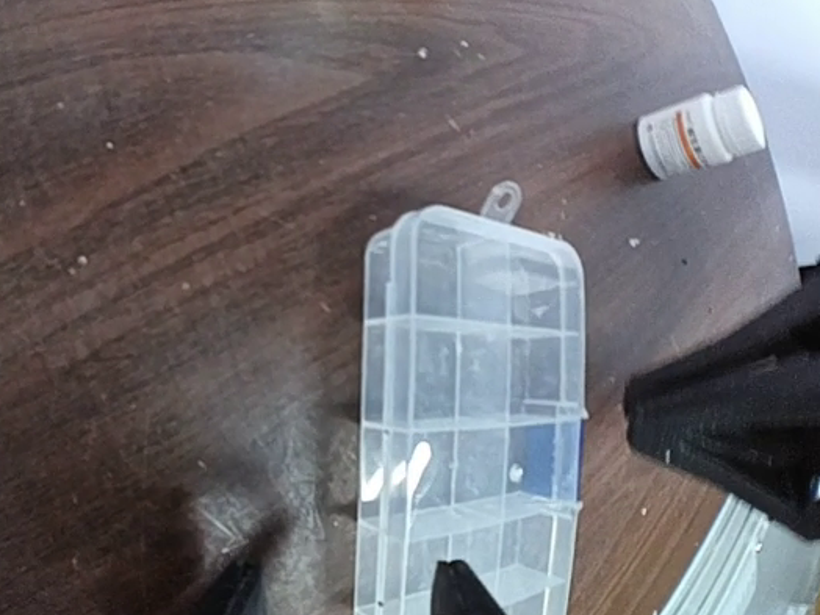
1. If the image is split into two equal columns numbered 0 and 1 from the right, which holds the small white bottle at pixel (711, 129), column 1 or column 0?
column 0
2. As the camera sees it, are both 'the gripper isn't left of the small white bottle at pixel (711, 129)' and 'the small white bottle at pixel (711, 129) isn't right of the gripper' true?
no
